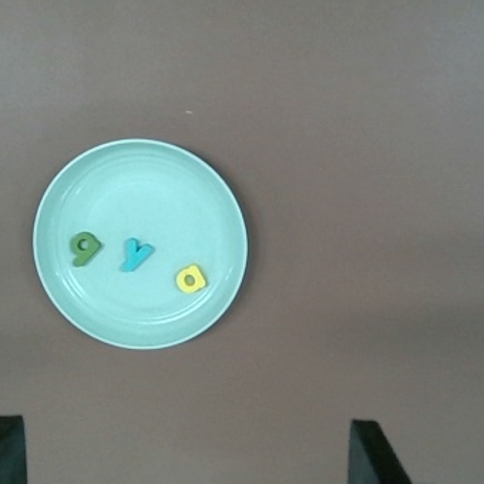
width check, the blue plate vs 40 cm: is it wider

no

